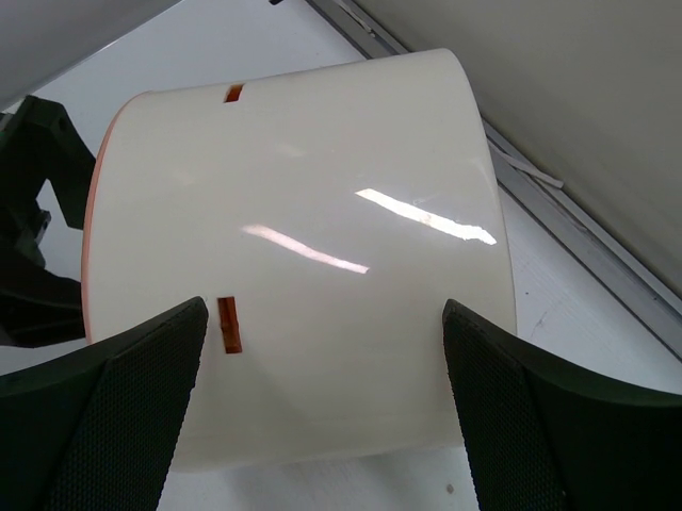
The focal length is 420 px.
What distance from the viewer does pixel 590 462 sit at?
0.062 m

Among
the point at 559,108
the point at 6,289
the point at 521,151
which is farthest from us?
the point at 521,151

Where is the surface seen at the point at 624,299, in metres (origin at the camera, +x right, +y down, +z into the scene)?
(0.256, 0.034, 0.372)

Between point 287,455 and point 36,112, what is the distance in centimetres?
22.6

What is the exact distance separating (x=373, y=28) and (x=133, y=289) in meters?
0.507

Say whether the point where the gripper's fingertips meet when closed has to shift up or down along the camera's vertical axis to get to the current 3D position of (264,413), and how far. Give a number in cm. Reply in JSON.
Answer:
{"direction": "down", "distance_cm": 4.2}

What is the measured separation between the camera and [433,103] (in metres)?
0.165

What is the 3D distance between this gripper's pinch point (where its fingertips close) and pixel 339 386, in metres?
0.031

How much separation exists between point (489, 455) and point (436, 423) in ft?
0.196

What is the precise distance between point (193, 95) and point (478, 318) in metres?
0.161

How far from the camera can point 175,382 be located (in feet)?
0.395

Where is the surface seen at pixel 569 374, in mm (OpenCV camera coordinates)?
(45, 22, 82)

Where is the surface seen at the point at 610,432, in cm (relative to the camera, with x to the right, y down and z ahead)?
(3.7, 2.4, 5.7)

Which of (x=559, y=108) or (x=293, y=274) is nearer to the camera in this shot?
(x=293, y=274)

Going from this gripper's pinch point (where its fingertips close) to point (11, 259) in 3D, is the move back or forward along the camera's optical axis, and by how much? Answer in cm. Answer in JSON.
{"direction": "forward", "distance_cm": 5.5}

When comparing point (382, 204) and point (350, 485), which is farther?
point (350, 485)

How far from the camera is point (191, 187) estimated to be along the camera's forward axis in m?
0.162

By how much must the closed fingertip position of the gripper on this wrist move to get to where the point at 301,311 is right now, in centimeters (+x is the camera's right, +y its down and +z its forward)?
(-0.8, 0.1, 0.2)

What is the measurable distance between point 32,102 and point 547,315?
41.0 cm

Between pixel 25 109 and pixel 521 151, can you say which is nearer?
pixel 25 109

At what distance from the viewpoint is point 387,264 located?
0.150 m

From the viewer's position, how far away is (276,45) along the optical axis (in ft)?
1.802

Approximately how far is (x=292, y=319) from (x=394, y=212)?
54 millimetres

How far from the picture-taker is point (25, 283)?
21.0 cm

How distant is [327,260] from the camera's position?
15.1cm

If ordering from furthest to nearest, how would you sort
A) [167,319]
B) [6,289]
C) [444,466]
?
[444,466], [6,289], [167,319]

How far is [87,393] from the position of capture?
0.079 m
